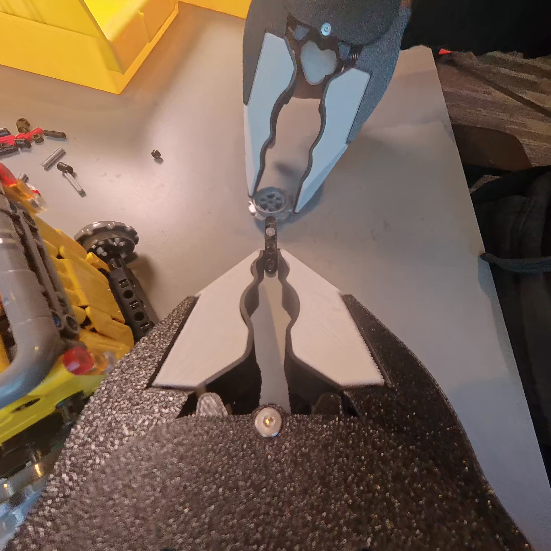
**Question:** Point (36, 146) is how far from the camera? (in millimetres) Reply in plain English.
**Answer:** From where the picture was taken, point (36, 146) is about 210 mm away.

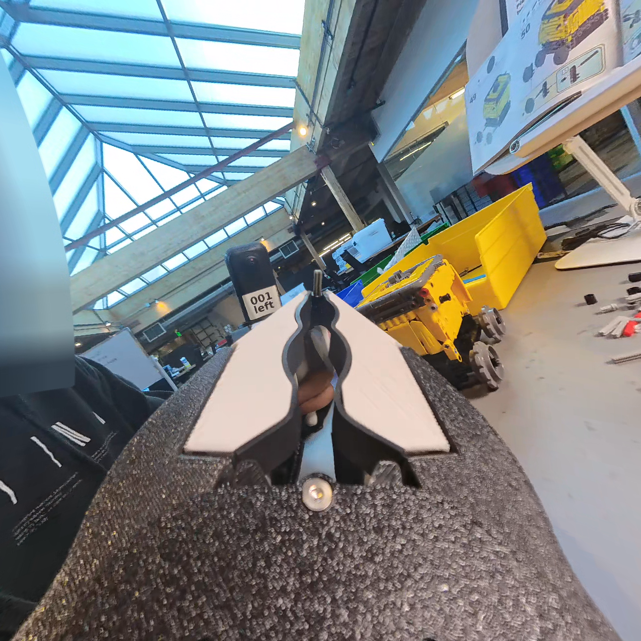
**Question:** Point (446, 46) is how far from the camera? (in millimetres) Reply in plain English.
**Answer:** From where the picture was taken, point (446, 46) is about 3621 mm away.

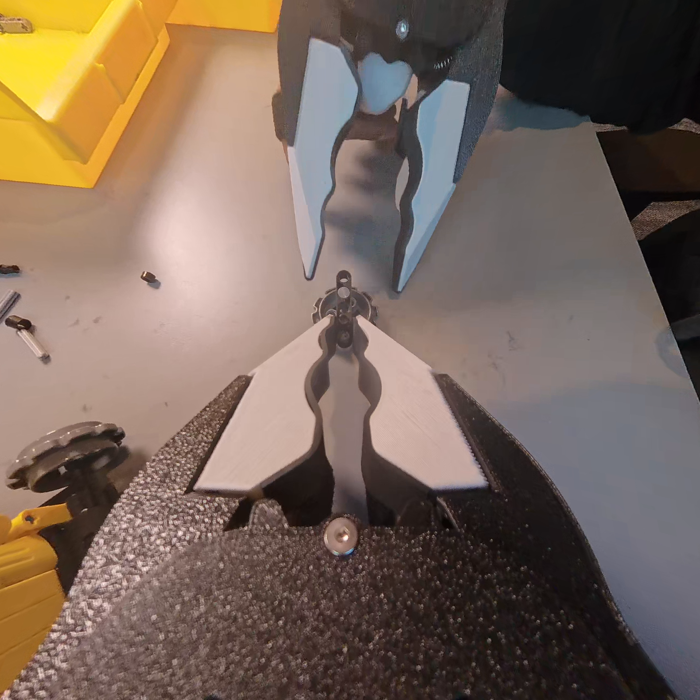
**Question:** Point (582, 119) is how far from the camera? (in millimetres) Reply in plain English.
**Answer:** From where the picture was taken, point (582, 119) is about 257 mm away.

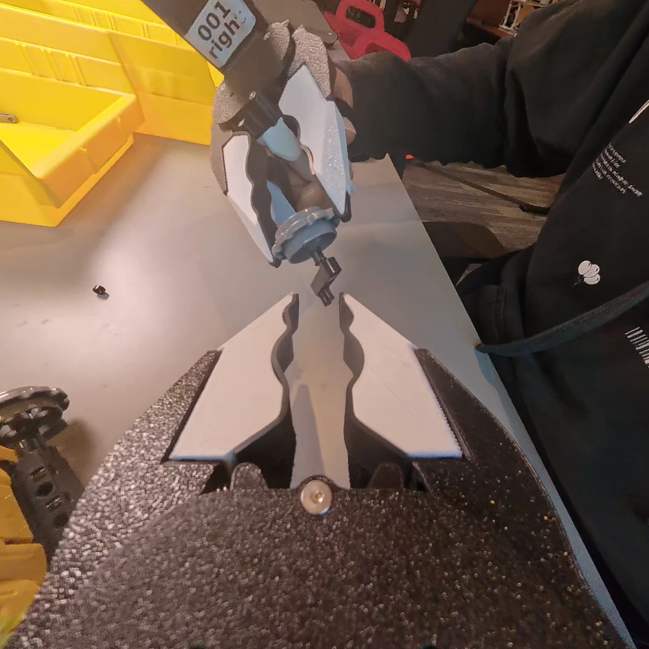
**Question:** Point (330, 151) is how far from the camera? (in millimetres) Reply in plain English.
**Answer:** From where the picture was taken, point (330, 151) is about 139 mm away.

